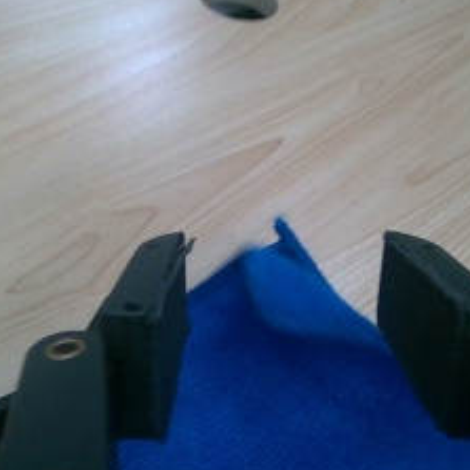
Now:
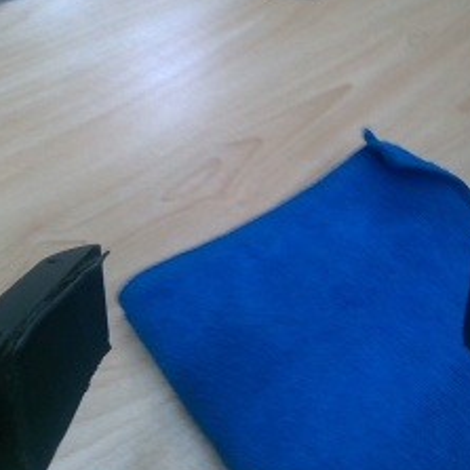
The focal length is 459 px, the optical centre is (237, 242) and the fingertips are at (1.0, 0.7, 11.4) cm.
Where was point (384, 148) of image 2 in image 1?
[296, 245]
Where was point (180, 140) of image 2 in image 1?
[51, 203]
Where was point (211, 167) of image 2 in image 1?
[84, 246]
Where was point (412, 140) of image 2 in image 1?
[347, 219]
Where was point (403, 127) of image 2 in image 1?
[339, 201]
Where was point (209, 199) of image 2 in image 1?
[71, 293]
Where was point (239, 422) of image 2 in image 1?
out of view
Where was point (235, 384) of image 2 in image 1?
out of view
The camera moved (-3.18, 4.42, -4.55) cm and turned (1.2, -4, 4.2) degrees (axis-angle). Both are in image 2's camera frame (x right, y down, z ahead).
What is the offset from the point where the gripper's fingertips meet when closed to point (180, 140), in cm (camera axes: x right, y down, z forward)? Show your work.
Same point in image 1: (51, 203)
Lens distortion: small
With the camera's turn undone = (51, 203) rotated by (-1.2, 4, -4.2) degrees = (86, 226)
Shift in x = 86 - 180 = -94 px
Pixels from centre = 86 - 237 = -151 px
Depth = (focal length * move right - pixels from centre * move ahead) / shift = (459 * (-3.18) - (-151) * (-4.55)) / (-94) = (-1459.62 - 687.05) / (-94) = -2146.67 / (-94) = 22.8 cm
Right of the camera = (x - centre x) * depth / focal length = (180 - 237) * 22.8 / 459 = -2.8 cm
Down from the camera = (y - centre y) * depth / focal length = (140 - 242) * 22.8 / 459 = -5.1 cm
From the fingertips = (right, down, depth) - fingertips = (-2.8, -5.1, 22.8) - (1.0, 0.7, 11.4) = (-3.8, -5.8, 11.4) cm
Would closing now pinch that exact spot? no
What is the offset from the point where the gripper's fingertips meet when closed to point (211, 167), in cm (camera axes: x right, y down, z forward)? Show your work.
Same point in image 1: (84, 246)
Lens distortion: small
With the camera's turn undone = (84, 246) rotated by (-1.2, 4, -4.2) degrees = (120, 265)
Shift in y = 265 - 167 = 98 px
Pixels from centre = 265 - 242 = 23 px
Depth = (focal length * move down - pixels from centre * move ahead) / shift = (459 * 4.42 - 23 * (-4.55)) / 98 = (2028.78 - (-104.65)) / 98 = 2133.43 / 98 = 21.8 cm
Right of the camera = (x - centre x) * depth / focal length = (211 - 237) * 21.8 / 459 = -1.2 cm
Down from the camera = (y - centre y) * depth / focal length = (167 - 242) * 21.8 / 459 = -3.6 cm
From the fingertips = (right, down, depth) - fingertips = (-1.2, -3.6, 21.8) - (1.0, 0.7, 11.4) = (-2.2, -4.3, 10.4) cm
Would closing now pinch that exact spot? no
